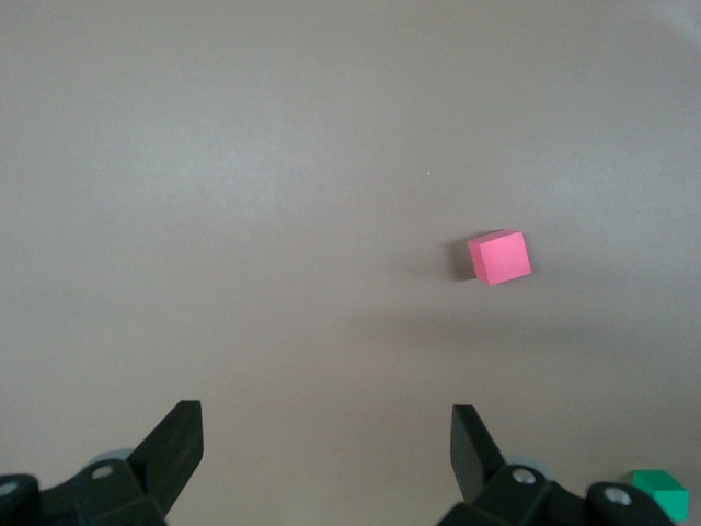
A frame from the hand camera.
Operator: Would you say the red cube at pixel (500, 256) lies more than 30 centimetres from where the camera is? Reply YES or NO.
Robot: YES
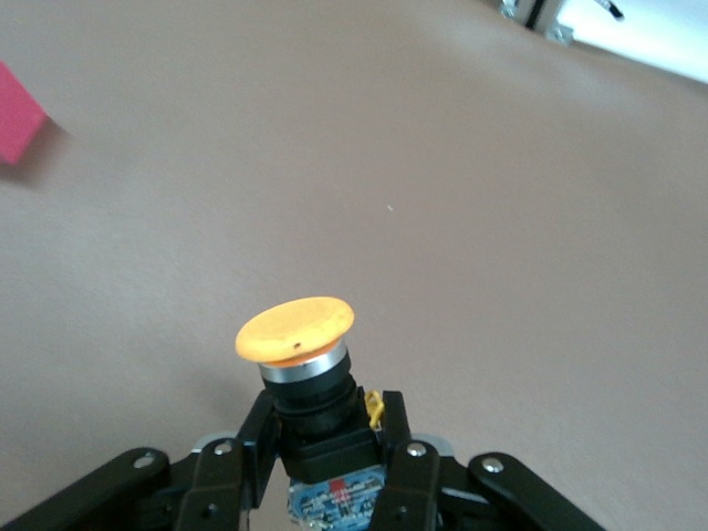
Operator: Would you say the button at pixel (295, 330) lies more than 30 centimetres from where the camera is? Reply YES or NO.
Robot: NO
